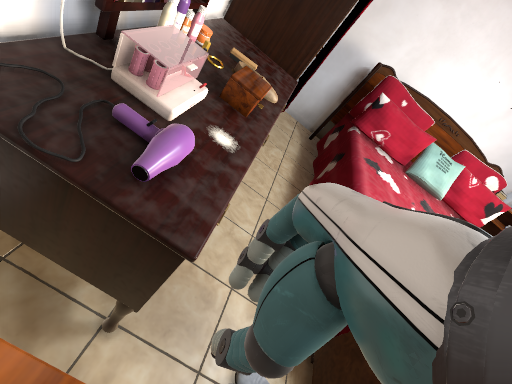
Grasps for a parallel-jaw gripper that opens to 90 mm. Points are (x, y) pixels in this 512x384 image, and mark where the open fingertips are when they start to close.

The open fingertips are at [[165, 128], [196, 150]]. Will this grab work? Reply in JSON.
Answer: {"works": false, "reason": "off_balance"}

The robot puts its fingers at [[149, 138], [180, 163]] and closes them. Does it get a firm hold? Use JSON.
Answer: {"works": true}

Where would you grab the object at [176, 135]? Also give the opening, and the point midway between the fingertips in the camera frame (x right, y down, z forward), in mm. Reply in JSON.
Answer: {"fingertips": [[147, 138], [182, 164]], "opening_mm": 88, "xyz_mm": [-192, -85, 564]}

